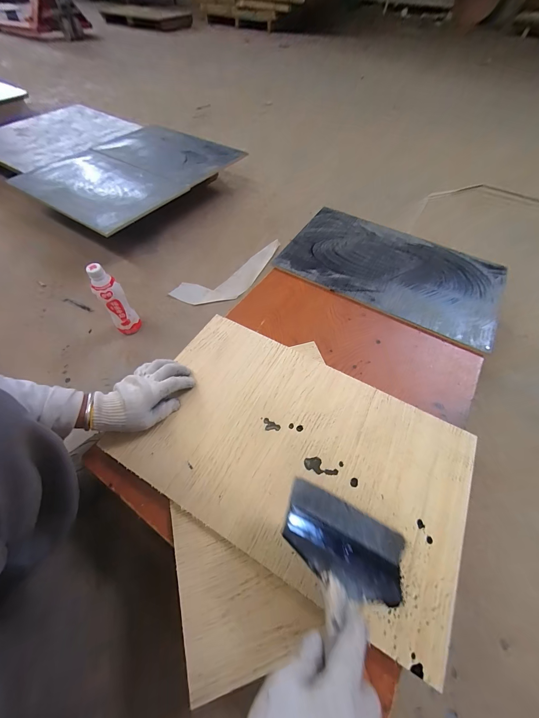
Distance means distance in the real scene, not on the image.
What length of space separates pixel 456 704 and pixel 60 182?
159.5 centimetres

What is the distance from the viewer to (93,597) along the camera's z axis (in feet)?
1.600

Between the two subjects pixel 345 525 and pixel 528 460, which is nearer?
pixel 345 525

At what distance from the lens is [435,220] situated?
1138 millimetres

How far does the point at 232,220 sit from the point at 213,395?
2.669 feet

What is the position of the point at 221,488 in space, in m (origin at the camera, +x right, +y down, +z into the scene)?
(-0.077, 0.210, 0.431)

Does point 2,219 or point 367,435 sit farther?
point 2,219

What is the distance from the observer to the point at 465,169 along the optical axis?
1.346m

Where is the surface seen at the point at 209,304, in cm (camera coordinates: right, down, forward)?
(-18.1, -16.5, 80.9)

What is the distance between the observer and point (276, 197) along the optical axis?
3.726 feet

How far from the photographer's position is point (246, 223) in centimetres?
105.3

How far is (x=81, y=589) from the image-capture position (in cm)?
48.9

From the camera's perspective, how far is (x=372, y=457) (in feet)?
1.512

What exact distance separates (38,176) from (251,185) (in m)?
0.809

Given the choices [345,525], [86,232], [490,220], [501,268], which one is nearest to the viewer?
[345,525]

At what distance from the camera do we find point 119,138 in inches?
44.41

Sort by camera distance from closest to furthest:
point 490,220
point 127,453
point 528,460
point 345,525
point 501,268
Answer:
point 345,525, point 127,453, point 528,460, point 501,268, point 490,220

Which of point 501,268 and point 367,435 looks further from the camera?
point 501,268

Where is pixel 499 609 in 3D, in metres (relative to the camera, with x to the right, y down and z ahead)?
(0.380, 0.415, 0.441)

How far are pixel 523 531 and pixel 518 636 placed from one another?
164 mm

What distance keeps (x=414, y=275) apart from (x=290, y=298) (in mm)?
356

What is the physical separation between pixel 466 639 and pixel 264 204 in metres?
1.355

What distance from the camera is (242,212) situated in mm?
1078
